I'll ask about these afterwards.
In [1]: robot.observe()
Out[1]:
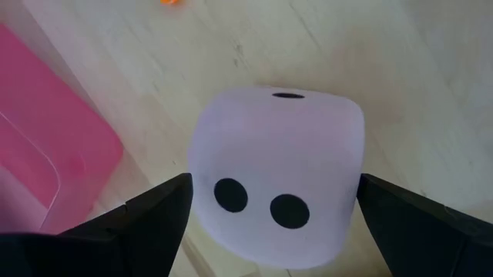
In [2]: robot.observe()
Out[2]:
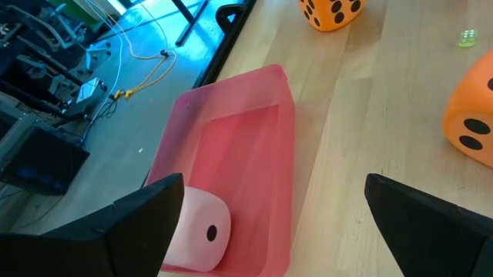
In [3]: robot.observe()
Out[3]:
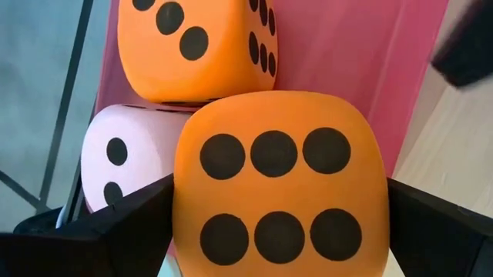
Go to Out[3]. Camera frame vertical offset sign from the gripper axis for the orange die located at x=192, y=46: up
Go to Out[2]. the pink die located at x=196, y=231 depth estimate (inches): 10.0
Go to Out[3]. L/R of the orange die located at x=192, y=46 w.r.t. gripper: left
